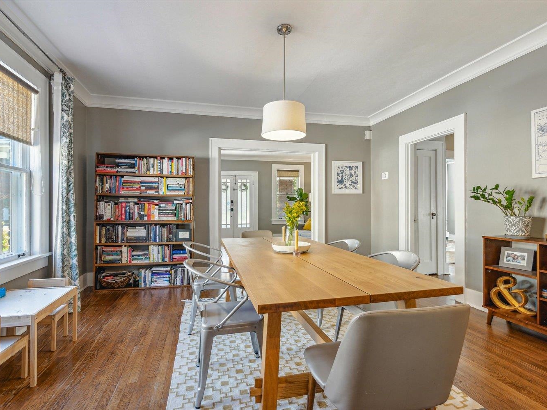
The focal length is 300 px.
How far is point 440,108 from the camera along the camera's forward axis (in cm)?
363

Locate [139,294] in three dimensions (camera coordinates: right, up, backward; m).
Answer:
(-1.68, -1.11, -3.67)

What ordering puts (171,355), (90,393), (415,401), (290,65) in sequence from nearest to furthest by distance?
(415,401), (90,393), (171,355), (290,65)

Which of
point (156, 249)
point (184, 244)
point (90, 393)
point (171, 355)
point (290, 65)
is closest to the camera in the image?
point (90, 393)

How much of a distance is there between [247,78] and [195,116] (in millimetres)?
1315

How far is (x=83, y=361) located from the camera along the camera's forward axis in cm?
206

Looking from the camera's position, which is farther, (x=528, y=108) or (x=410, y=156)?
(x=410, y=156)

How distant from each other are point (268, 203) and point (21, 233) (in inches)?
235

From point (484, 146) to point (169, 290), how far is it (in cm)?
402

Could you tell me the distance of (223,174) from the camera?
7904mm

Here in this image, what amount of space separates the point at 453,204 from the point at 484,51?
6687mm

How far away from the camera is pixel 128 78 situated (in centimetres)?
343

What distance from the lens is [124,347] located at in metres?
2.29

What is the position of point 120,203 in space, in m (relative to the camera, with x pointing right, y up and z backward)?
(-2.02, 0.02, -3.87)

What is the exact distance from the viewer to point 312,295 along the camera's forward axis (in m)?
1.21

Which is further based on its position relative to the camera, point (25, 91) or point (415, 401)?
point (25, 91)

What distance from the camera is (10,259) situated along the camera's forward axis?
8.11 ft

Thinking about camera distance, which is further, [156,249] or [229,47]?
[156,249]

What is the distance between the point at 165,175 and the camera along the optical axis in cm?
394

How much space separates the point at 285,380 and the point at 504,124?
3060 mm

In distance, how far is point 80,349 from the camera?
7.34ft

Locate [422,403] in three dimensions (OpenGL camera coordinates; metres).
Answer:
(0.50, -0.66, -0.99)

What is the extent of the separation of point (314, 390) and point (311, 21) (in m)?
2.51
